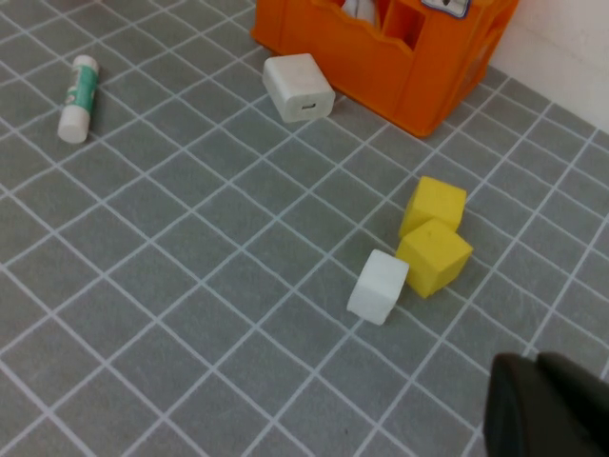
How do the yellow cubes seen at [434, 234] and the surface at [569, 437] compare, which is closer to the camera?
surface at [569, 437]
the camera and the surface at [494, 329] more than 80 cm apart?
no
